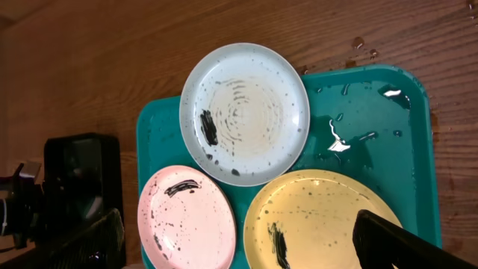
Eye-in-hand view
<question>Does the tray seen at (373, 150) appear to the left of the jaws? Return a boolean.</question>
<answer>false</answer>
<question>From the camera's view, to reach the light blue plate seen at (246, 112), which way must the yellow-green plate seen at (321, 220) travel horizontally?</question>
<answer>left</answer>
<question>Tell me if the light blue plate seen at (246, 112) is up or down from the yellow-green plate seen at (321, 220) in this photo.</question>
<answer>up</answer>
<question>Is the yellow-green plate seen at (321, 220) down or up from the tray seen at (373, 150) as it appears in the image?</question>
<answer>down</answer>
